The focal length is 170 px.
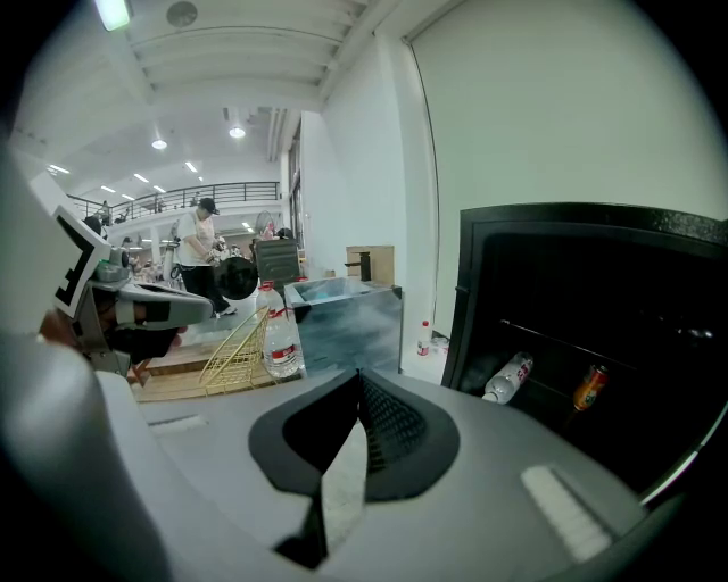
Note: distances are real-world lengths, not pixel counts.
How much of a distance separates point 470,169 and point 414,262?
553 millimetres

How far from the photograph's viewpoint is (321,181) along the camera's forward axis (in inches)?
72.74

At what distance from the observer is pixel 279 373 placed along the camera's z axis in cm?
121.2

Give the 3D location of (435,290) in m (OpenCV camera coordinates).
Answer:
(0.488, 0.028, 1.005)

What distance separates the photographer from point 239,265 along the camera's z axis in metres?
1.93

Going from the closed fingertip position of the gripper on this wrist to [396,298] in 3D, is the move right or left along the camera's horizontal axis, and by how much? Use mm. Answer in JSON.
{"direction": "right", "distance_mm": 222}

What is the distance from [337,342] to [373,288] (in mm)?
346

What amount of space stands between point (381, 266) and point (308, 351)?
0.65 metres

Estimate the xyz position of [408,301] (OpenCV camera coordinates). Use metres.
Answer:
(0.293, 0.088, 0.923)

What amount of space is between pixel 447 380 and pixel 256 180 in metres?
6.80

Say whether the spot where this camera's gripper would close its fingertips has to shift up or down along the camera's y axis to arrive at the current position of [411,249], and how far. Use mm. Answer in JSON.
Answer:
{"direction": "up", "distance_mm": 244}

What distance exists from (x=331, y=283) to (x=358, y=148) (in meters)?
1.04

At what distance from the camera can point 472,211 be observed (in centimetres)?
21.9

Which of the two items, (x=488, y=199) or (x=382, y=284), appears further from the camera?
(x=382, y=284)

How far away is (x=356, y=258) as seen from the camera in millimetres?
1344

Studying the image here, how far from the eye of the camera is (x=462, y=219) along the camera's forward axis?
23.8cm

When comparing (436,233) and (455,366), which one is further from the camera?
(436,233)

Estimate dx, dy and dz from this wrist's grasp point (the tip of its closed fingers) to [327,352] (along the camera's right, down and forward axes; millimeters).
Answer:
(-120, 250, 641)

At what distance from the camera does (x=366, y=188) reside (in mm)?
1106

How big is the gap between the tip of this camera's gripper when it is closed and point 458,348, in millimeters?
261

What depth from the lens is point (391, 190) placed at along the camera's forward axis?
88.9cm

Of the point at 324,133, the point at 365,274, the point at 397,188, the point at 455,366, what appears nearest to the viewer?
the point at 455,366

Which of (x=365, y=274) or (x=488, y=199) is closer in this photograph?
(x=488, y=199)

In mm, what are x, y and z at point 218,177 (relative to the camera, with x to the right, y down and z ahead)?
(-4446, -3529, 4232)

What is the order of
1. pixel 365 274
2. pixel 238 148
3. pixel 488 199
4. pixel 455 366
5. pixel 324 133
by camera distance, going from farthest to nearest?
pixel 238 148 → pixel 324 133 → pixel 365 274 → pixel 488 199 → pixel 455 366

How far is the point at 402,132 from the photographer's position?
2.398ft

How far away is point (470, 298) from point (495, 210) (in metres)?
0.14
